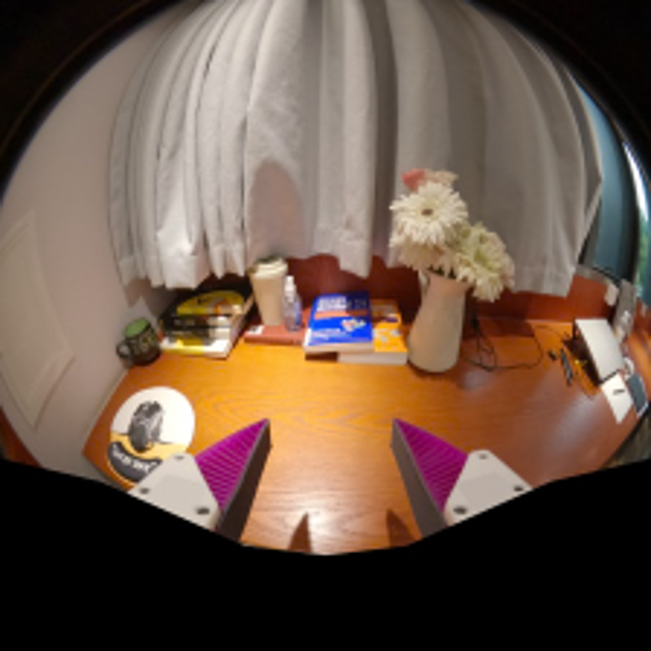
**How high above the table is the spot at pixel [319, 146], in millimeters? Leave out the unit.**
444

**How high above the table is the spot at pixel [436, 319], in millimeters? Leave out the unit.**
122

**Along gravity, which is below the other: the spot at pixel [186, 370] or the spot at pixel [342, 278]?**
spot at pixel [186, 370]

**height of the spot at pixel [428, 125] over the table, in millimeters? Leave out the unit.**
495

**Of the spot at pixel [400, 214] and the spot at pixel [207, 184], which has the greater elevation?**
spot at pixel [207, 184]

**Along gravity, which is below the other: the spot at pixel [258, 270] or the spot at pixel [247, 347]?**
spot at pixel [247, 347]

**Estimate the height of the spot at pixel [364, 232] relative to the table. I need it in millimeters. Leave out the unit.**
269

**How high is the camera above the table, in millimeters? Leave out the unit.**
390

